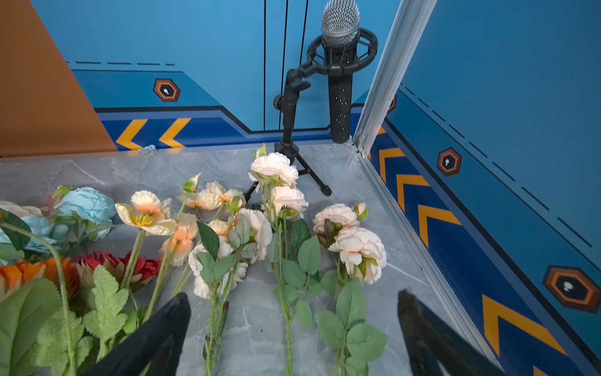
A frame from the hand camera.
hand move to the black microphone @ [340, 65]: 60 millimetres to the right / 94 millimetres up / 263 millimetres forward
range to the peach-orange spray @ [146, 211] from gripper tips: 265 millimetres
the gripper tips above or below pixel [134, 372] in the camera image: above
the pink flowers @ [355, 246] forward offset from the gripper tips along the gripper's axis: 158 millimetres
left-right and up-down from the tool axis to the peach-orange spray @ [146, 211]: 195 millimetres to the left / 65 millimetres down
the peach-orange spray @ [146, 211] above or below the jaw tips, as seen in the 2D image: above
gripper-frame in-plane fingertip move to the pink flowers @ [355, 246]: 82 millimetres to the right / 110 millimetres down
